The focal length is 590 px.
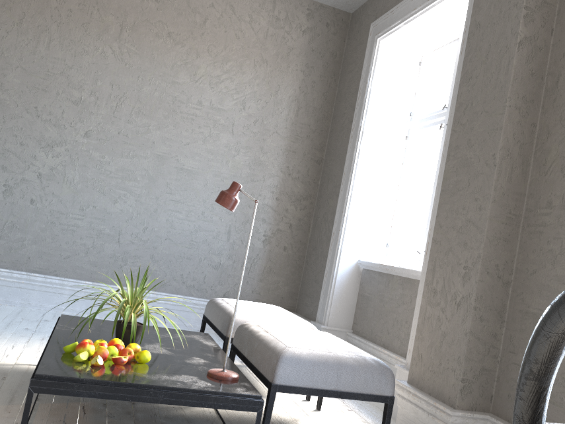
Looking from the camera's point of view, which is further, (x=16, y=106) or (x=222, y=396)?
(x=16, y=106)

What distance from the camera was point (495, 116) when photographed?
2.83 metres

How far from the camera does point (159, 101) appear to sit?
5.30 meters

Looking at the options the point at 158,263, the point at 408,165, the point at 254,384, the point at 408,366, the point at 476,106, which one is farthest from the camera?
the point at 158,263

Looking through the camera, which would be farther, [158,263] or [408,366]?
[158,263]

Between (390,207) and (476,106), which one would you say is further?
(390,207)

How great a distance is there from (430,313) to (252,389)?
1.12 meters

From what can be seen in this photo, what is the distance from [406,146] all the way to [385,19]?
1077 millimetres

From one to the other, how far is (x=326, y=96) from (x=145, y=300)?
3.54m

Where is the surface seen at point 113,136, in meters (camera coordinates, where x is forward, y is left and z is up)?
(5.18, 1.46, 0.66)

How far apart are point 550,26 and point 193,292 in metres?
3.70

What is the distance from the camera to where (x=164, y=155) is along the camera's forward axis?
17.4ft

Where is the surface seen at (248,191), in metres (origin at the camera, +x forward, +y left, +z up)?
(5.52, 0.32, 0.19)

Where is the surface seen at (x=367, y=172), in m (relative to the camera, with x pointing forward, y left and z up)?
(4.92, -0.72, 0.34)

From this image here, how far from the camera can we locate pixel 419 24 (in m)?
4.48

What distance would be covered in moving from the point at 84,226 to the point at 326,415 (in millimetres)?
2858

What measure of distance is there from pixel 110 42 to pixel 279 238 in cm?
230

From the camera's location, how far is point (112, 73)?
518cm

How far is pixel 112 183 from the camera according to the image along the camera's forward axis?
5.18 m

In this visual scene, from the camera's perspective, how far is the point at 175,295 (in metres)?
5.28

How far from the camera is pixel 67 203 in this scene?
5075 mm

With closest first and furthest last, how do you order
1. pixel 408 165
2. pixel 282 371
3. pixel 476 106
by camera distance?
pixel 282 371, pixel 476 106, pixel 408 165

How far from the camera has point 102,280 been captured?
16.9 feet
